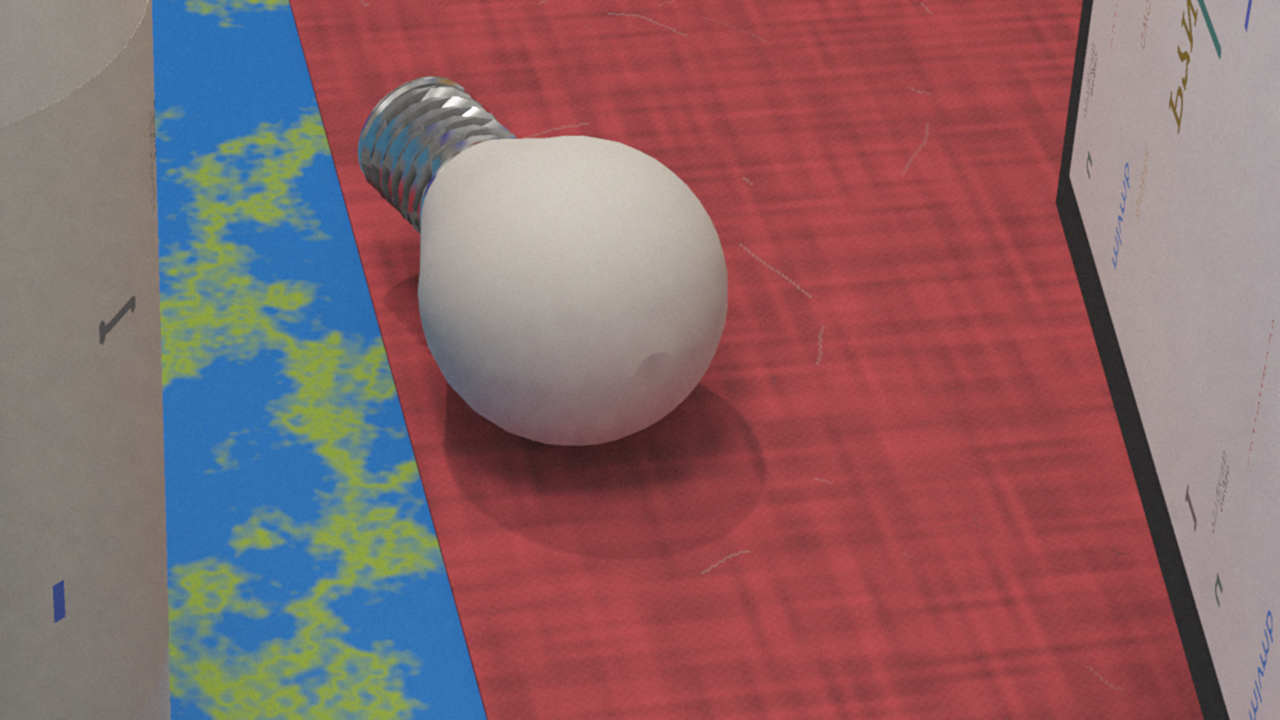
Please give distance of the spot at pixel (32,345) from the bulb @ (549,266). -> Approx. 16.2 cm.
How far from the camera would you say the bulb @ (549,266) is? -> Approx. 67.2 cm.
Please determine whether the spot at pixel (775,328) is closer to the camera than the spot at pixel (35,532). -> No.
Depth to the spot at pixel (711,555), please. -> Approx. 68.4 cm.
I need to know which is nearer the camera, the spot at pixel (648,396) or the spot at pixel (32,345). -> The spot at pixel (32,345).
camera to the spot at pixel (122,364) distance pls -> Approx. 54.5 cm.
